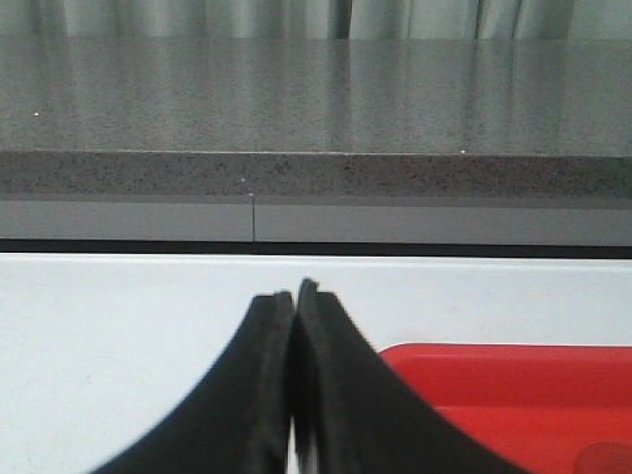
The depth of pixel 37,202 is 557 mm.
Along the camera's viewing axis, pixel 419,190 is 543 mm out.
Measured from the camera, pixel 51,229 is 572 mm away.
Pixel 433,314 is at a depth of 493 mm.
